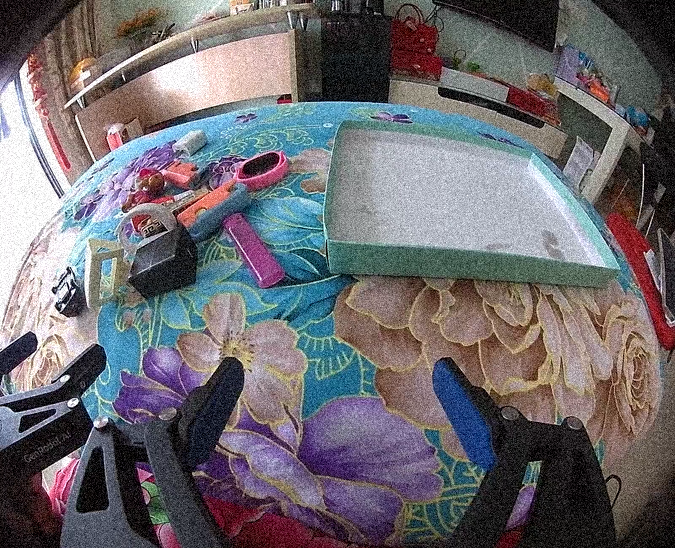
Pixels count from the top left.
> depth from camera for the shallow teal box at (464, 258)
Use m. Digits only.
0.150
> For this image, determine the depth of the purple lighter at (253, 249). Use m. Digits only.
0.180
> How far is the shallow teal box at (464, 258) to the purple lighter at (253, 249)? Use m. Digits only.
0.145
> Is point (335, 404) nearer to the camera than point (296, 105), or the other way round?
point (335, 404)
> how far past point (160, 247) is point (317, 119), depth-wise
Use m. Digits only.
0.180
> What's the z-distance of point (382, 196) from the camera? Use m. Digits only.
0.223
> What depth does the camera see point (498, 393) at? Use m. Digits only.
0.124
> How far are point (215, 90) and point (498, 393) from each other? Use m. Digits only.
1.719
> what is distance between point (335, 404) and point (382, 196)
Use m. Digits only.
0.180
